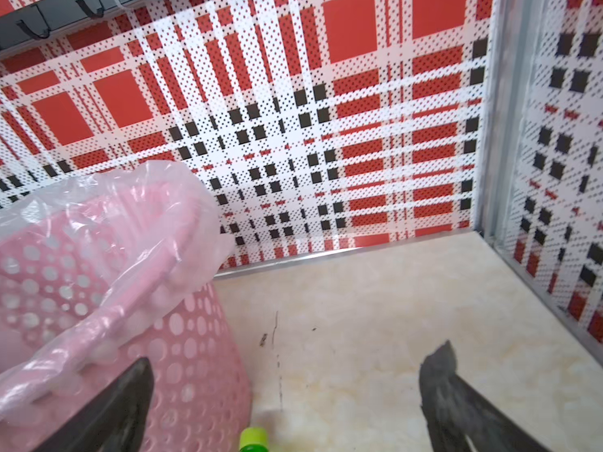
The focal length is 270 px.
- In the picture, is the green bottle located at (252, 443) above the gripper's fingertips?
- No.
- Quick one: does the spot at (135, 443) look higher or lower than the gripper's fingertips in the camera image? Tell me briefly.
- The spot at (135, 443) is lower in the camera image.
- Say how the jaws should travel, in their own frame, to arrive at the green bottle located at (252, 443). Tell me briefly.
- Go 29 mm left, 209 mm down and 83 mm forward.
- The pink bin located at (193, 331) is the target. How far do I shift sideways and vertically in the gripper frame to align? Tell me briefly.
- You'd move 71 mm left and 82 mm down.
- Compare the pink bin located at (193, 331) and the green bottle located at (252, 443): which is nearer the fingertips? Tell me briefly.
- The pink bin sits closer.
